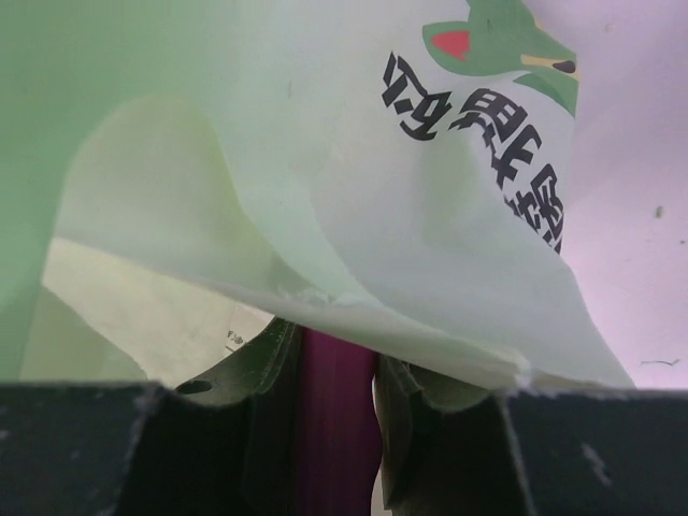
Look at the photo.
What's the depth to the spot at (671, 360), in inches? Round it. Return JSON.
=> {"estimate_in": 9}
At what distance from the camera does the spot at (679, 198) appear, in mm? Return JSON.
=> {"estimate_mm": 208}
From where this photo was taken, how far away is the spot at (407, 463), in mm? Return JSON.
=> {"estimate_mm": 67}
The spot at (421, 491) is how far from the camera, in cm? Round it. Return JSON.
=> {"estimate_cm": 7}
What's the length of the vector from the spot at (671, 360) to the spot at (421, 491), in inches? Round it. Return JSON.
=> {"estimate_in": 9}
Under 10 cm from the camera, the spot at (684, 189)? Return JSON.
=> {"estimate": false}
